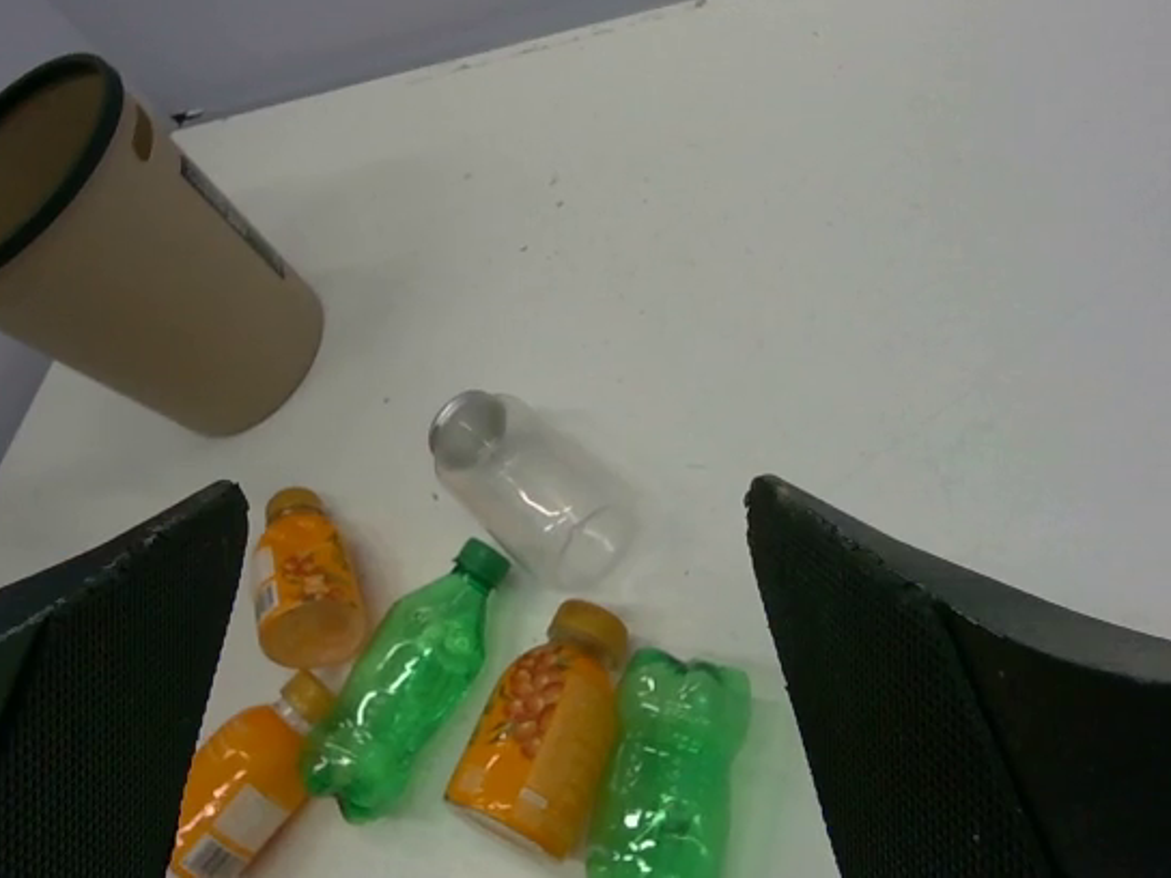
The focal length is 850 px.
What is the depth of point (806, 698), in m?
0.12
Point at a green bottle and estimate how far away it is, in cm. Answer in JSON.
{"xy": [418, 663], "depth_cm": 45.6}
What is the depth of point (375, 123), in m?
0.82
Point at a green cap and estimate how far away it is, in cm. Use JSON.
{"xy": [485, 564], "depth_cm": 47.9}
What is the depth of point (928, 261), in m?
0.49
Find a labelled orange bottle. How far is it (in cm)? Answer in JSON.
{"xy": [534, 760], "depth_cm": 37.8}
